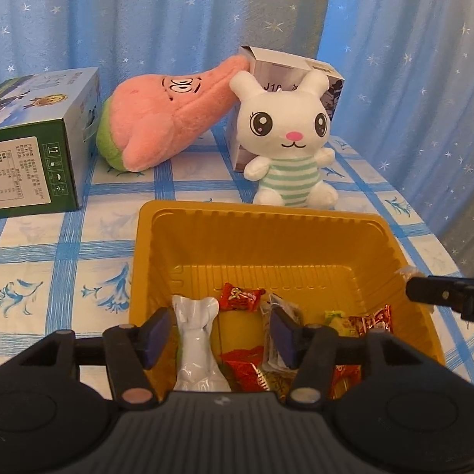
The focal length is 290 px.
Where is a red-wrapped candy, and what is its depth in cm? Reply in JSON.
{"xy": [234, 298], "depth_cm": 26.9}
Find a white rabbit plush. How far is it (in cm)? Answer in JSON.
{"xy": [284, 127], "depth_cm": 31.3}
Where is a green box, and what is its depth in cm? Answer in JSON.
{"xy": [18, 153], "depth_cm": 25.6}
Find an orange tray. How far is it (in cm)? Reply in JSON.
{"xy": [322, 261], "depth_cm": 32.9}
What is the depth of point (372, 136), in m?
0.622
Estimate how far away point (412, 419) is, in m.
0.043
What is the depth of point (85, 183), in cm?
37.1
